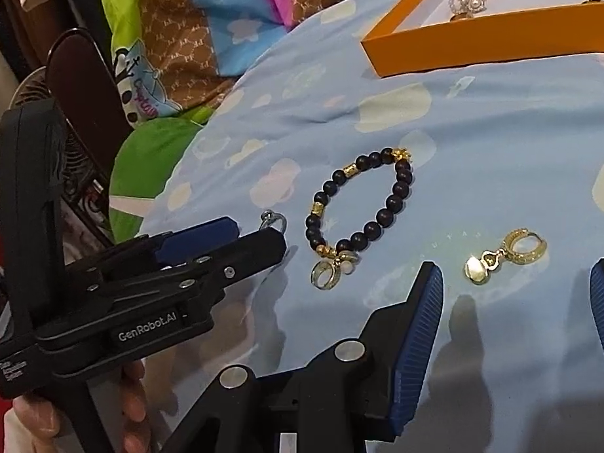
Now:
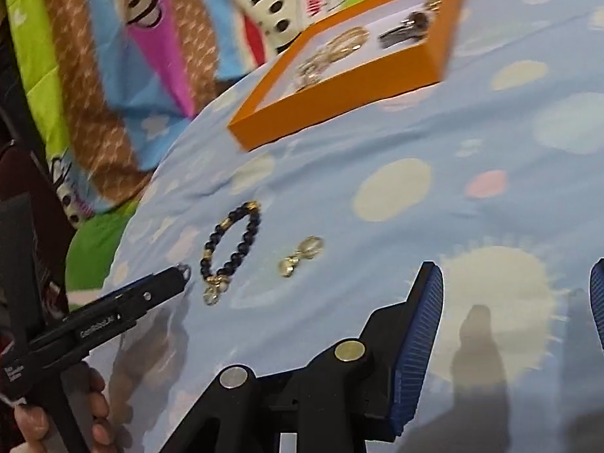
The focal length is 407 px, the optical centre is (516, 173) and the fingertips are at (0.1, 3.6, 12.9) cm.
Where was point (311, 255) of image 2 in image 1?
[523, 259]
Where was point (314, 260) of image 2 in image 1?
[529, 268]
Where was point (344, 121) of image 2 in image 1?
[543, 67]
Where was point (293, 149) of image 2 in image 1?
[463, 88]
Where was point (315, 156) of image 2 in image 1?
[513, 107]
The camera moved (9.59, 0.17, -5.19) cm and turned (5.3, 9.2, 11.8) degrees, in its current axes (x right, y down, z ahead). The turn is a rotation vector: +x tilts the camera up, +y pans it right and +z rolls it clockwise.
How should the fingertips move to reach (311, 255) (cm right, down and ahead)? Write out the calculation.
Same point in image 1: (523, 259)
Lens distortion: too large to triangulate
Depth ≈ 19.2 cm
Right of the camera ≈ -10.8 cm
Down from the camera ≈ 4.3 cm
Offset = (right, down, depth) - fingertips = (-10.8, 4.3, 19.2) - (0.1, 3.6, 12.9) = (-10.9, 0.7, 6.3) cm
Is that point where the fingertips would close? no
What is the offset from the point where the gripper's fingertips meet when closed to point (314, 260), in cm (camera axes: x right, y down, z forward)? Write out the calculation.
Same point in image 1: (529, 268)
Lens distortion: too large to triangulate
Depth ≈ 18.9 cm
Right of the camera ≈ -10.5 cm
Down from the camera ≈ 4.5 cm
Offset = (right, down, depth) - fingertips = (-10.5, 4.5, 18.9) - (0.1, 3.6, 12.9) = (-10.6, 0.9, 6.0) cm
Is that point where the fingertips would close? no
